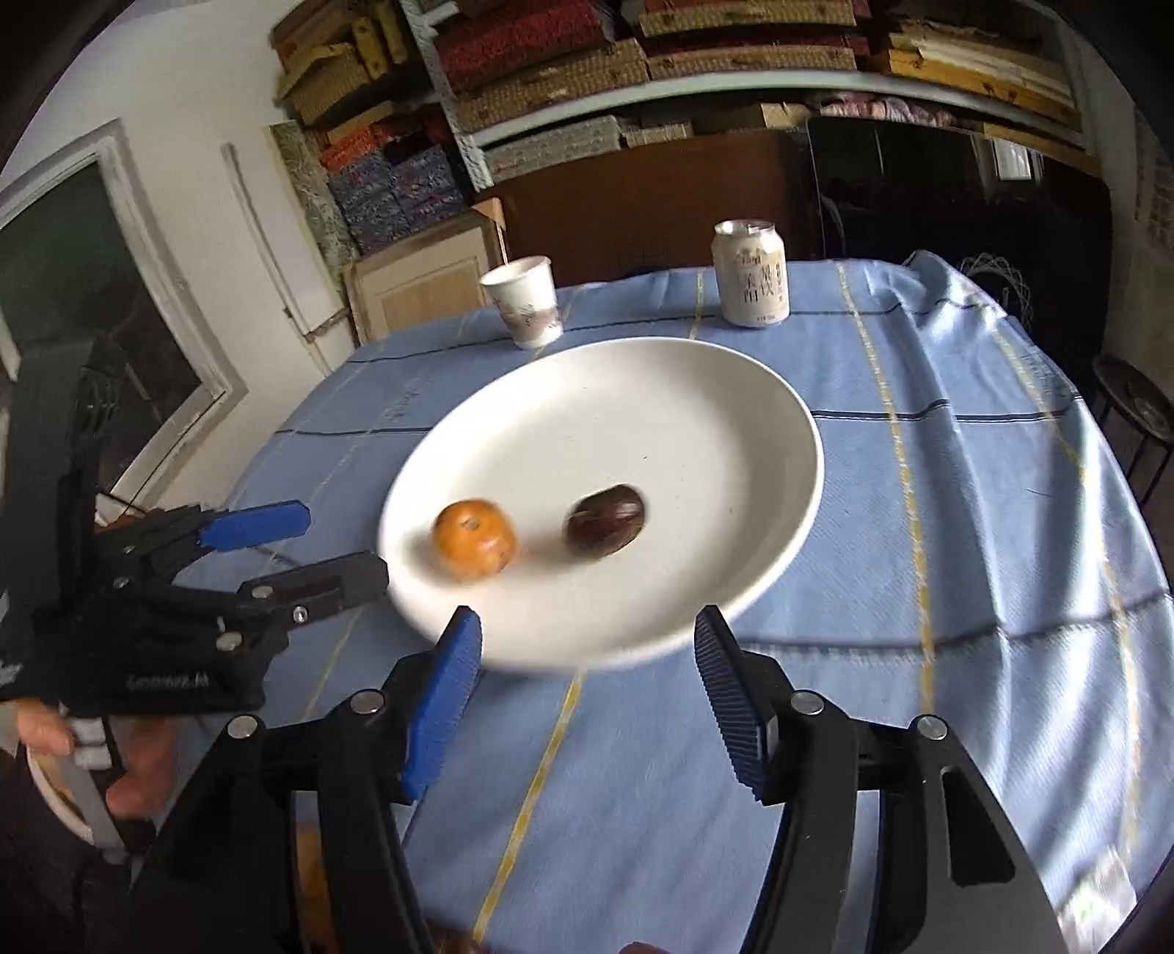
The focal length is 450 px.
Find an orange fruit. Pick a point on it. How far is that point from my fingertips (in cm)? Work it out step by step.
Where the fingertips would meet: at (593, 625), depth ≈ 12.9 cm
Orange fruit: at (475, 541), depth ≈ 22.3 cm
Forward = object depth − fingertip depth = 22.3 − 12.9 = 9.4 cm
Right of the fingertips ≈ -5.9 cm
Down from the fingertips ≈ -1.6 cm
Distance = √(forward² + right² + down²) = √(9.4² + (-5.9)² + (-1.6)²) = 11.2 cm
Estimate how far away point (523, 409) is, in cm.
33.5
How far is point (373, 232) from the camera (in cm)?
129.9
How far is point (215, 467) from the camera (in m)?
1.014
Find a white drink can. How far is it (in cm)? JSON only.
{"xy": [748, 246], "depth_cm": 31.2}
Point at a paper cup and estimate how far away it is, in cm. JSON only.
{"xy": [519, 286], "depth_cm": 40.0}
